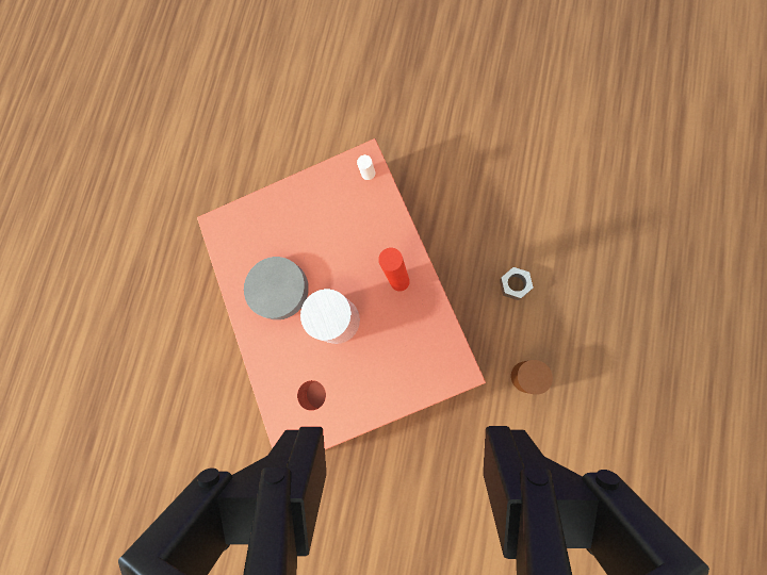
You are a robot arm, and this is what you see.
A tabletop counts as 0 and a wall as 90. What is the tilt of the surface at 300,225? 0°.
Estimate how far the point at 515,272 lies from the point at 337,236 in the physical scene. 12.4 cm.
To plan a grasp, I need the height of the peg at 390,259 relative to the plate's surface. 5.6 cm.
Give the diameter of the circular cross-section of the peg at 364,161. 1.0 cm.
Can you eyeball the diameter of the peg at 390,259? 1.3 cm.
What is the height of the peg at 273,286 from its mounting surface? 1.0 cm.
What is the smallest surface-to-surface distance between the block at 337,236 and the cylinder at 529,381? 2.1 cm.
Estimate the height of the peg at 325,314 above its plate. 2.9 cm.
